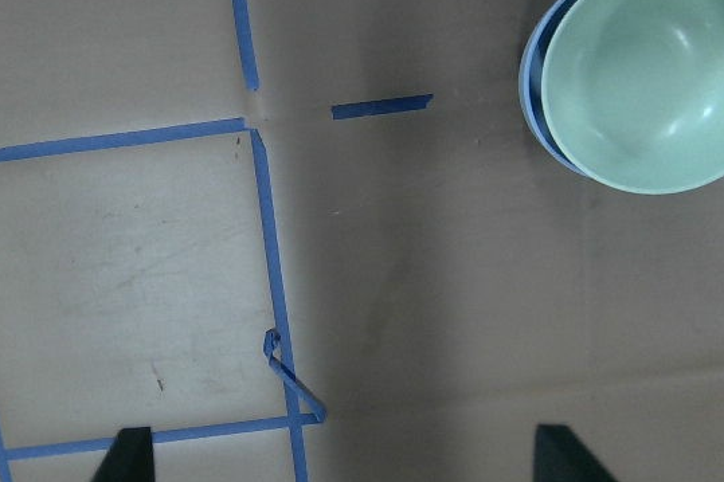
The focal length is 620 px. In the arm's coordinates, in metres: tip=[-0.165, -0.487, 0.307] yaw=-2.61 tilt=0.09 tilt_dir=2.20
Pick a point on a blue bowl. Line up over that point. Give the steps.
Blue bowl: pixel (539, 42)
Spot straight below the gripper: (312, 206)
Error right in the image ≈ 0.144 m
Error up in the image ≈ 0.115 m
Image right, in the arm's axes = (cos(yaw), sin(yaw)) = (cos(-2.61), sin(-2.61)) = (-0.862, -0.507)
Image up, in the arm's axes = (-sin(yaw), cos(yaw)) = (0.507, -0.862)
Move = error right × image right + error up × image up = 0.144 × (-0.862, -0.507) + 0.115 × (0.507, -0.862) = (-0.066, -0.172) m
Goal = tip + move = (-0.165, -0.487) + (-0.066, -0.172) = (-0.231, -0.659) m
Length of the move = √((-0.066)² + (-0.172)²) = 0.184 m
Lined up already (within 0.02 m)? 0.184 ≥ 0.02, so no
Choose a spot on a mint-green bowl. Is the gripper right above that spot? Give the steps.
Mint-green bowl: pixel (634, 65)
Spot straight below the gripper: (312, 206)
Error right in the image ≈ 0.226 m
Error up in the image ≈ 0.102 m
Image right, in the arm's axes = (cos(yaw), sin(yaw)) = (cos(-2.61), sin(-2.61)) = (-0.862, -0.507)
Image up, in the arm's axes = (-sin(yaw), cos(yaw)) = (0.507, -0.862)
Move = error right × image right + error up × image up = 0.226 × (-0.862, -0.507) + 0.102 × (0.507, -0.862) = (-0.143, -0.203) m
Goal = tip + move = (-0.165, -0.487) + (-0.143, -0.203) = (-0.308, -0.690) m
Length of the move = √((-0.143)² + (-0.203)²) = 0.248 m
Lined up (within 0.02 m)? 0.248 ≥ 0.02, so no
